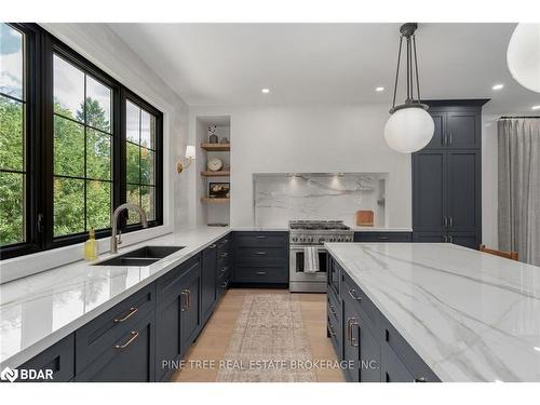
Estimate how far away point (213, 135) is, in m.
4.82
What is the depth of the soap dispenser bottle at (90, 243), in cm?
198.2
